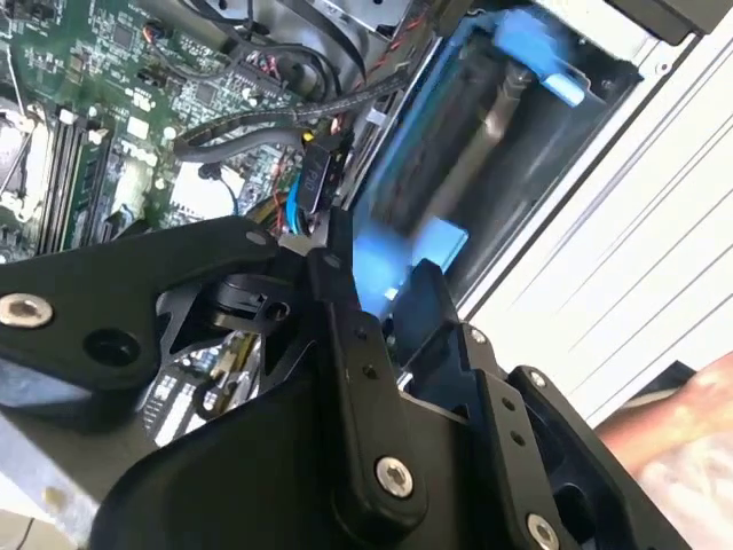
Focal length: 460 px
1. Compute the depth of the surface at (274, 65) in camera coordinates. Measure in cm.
Depth: 29.3cm.
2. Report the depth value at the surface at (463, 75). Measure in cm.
The depth is 17.7cm.
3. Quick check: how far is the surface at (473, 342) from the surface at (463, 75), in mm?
About 115mm apart.
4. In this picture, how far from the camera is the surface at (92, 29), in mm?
Estimated at 293mm.
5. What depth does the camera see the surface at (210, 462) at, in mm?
About 63mm.
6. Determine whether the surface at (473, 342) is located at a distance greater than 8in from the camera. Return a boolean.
false
